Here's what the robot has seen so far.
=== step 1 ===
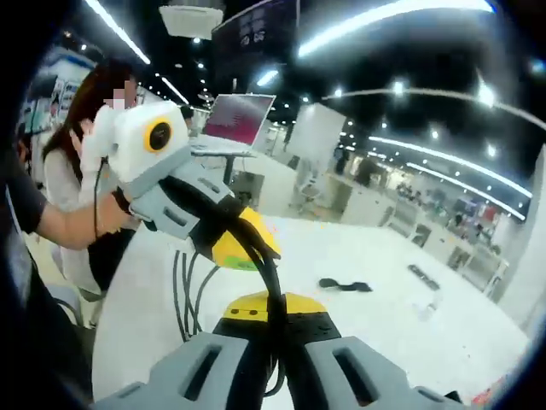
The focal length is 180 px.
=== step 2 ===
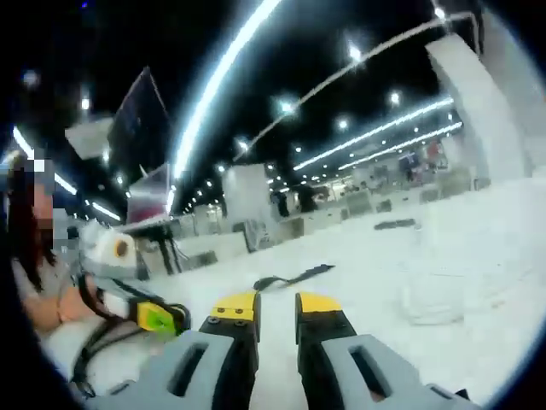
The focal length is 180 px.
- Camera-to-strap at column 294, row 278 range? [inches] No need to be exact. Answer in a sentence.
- The strap at column 294, row 278 sits 12 inches from the camera.
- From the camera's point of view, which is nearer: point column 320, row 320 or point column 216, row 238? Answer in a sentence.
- Looking at point column 320, row 320 and point column 216, row 238, the camera sits closer to point column 320, row 320.
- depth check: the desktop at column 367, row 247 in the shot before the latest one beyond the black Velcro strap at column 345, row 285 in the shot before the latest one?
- yes
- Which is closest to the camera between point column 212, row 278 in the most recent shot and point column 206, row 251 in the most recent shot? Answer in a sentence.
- The nearer to the camera, of point column 212, row 278 in the most recent shot and point column 206, row 251 in the most recent shot, is point column 212, row 278 in the most recent shot.
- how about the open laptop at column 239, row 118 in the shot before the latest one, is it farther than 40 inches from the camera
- no
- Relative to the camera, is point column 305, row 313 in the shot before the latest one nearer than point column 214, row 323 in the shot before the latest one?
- yes
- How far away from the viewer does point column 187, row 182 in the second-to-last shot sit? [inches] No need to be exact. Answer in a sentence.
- The estimated depth of point column 187, row 182 in the second-to-last shot from the camera is 6 inches.
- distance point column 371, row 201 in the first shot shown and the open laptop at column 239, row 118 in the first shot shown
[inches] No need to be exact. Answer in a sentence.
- A string stretched from point column 371, row 201 in the first shot shown to the open laptop at column 239, row 118 in the first shot shown would measure 92 inches.
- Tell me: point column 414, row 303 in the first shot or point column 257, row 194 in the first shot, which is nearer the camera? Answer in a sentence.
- Between point column 414, row 303 in the first shot and point column 257, row 194 in the first shot, the one more in the foreground is point column 414, row 303 in the first shot.
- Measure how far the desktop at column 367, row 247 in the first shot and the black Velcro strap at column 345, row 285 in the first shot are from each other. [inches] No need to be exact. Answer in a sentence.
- A straight line from the desktop at column 367, row 247 in the first shot to the black Velcro strap at column 345, row 285 in the first shot would be 11 inches long.
